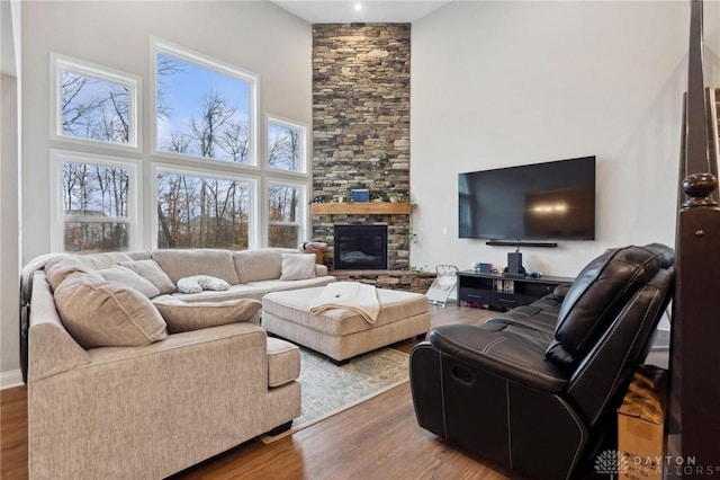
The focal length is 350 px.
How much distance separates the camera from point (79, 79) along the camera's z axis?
3.84m

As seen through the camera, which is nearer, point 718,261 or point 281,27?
point 718,261

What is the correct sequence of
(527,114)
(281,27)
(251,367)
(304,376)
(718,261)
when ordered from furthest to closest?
(281,27), (527,114), (304,376), (251,367), (718,261)

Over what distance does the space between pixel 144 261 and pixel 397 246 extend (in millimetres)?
3745

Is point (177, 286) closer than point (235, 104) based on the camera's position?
Yes

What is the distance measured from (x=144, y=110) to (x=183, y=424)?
4.10 metres

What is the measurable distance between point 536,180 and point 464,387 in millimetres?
3693

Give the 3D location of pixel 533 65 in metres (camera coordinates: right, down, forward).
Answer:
(2.35, -2.35, 4.68)

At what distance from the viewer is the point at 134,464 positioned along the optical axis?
1330mm

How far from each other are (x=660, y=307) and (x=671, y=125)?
12.0 ft

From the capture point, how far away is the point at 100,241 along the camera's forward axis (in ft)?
13.1

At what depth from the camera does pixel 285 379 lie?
1790 mm

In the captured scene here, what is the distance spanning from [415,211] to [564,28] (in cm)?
315

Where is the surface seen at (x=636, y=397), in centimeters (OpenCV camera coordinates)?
(105, 59, 131)

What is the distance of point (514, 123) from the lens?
484 centimetres

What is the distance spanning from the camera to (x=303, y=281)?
181 inches

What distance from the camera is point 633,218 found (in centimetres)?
390

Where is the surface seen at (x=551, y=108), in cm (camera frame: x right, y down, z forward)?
(250, -171, 451)

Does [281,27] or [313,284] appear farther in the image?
[281,27]

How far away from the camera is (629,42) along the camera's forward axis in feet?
13.0

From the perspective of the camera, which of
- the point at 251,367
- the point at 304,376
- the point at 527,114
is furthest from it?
the point at 527,114

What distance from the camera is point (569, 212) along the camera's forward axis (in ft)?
13.8

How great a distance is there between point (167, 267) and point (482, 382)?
146 inches
